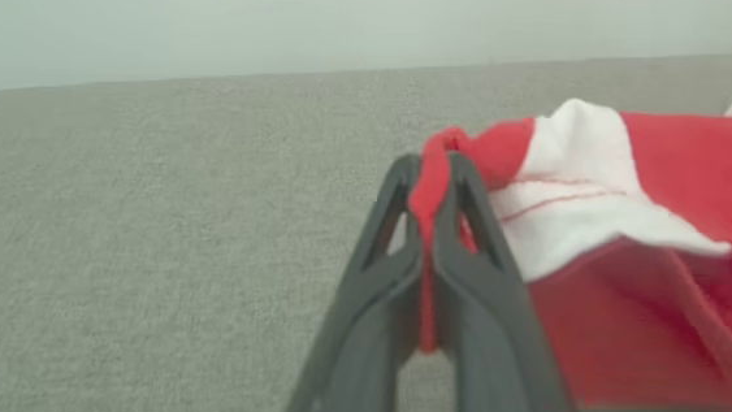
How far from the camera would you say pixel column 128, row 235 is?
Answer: Pixel column 128, row 235 sits about 26.7 centimetres away.
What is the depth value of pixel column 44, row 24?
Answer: 53.5 centimetres or so.
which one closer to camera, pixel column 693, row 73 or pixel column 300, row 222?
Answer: Pixel column 300, row 222 is closer.
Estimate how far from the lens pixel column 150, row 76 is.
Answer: Looks like 56.4 centimetres.
